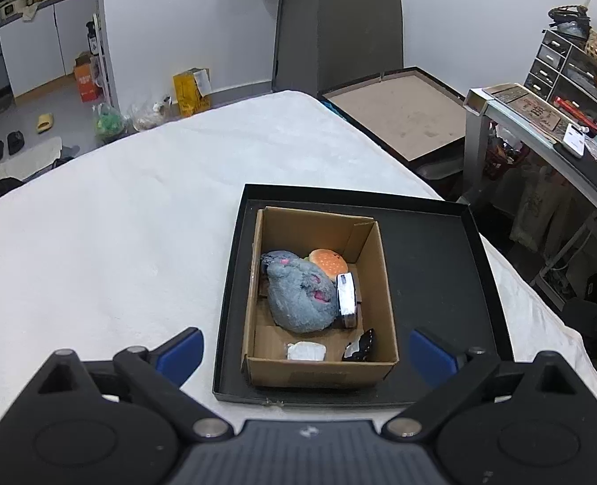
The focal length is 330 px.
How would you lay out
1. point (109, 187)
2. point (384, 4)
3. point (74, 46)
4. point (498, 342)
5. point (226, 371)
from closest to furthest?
point (226, 371)
point (498, 342)
point (109, 187)
point (384, 4)
point (74, 46)

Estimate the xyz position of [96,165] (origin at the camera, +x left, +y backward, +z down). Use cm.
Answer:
(42.5, -59.2, -16.4)

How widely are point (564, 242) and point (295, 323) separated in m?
0.746

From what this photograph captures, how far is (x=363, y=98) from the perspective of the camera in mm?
824

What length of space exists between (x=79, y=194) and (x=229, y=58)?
4.137 ft

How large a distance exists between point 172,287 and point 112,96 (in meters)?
1.413

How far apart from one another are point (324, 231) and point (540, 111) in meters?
0.516

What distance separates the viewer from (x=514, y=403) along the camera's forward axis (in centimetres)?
5.6

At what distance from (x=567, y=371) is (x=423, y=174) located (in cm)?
67.1

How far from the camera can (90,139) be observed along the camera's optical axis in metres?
1.379

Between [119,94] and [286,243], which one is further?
[119,94]

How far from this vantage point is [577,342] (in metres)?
0.390

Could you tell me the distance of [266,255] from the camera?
16.51 inches

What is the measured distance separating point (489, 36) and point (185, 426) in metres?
1.073

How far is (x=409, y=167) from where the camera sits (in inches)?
25.61

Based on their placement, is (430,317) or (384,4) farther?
(384,4)

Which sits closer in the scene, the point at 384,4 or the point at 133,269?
the point at 133,269

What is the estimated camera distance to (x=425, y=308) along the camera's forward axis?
1.441ft

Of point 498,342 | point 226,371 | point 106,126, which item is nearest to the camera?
point 226,371

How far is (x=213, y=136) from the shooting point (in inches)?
26.39

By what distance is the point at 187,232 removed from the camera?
49.7 centimetres

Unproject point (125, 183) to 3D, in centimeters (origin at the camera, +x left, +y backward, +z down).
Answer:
(32.8, -56.1, -11.3)

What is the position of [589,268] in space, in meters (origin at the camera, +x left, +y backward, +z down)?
(-0.841, -0.680, 0.070)
